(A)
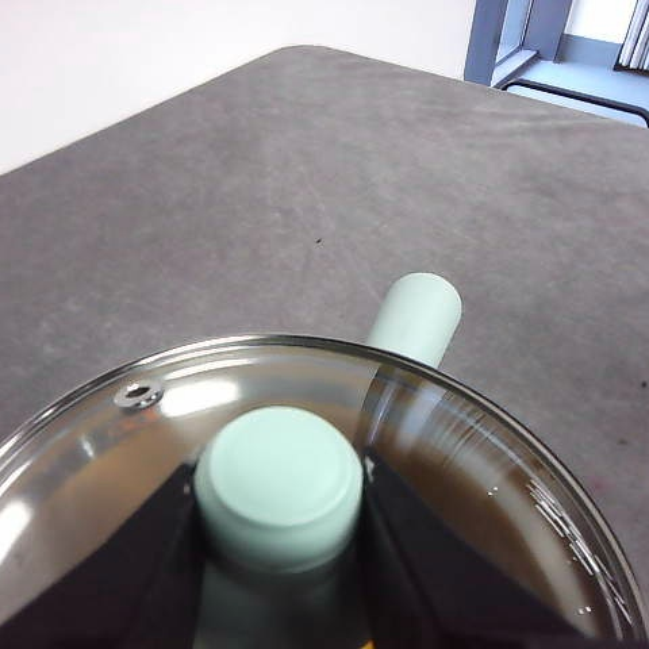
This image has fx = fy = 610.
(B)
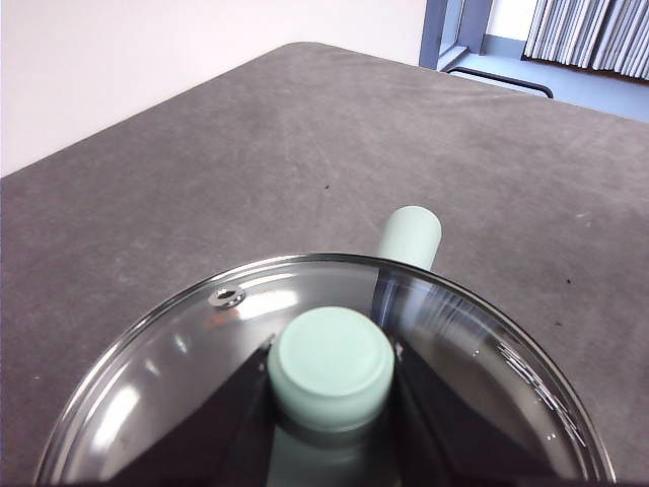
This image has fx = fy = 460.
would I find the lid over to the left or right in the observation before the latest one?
Left
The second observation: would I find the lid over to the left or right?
Left
